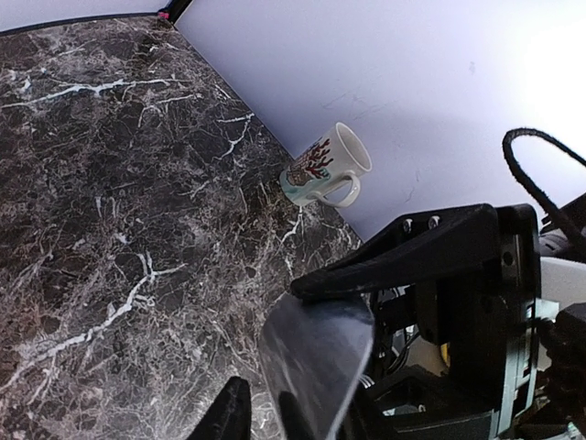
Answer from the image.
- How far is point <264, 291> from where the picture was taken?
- Point <264, 291> sits about 15.7 inches away.
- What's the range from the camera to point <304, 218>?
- Approximately 21.4 inches.
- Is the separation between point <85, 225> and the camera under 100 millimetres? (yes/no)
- No
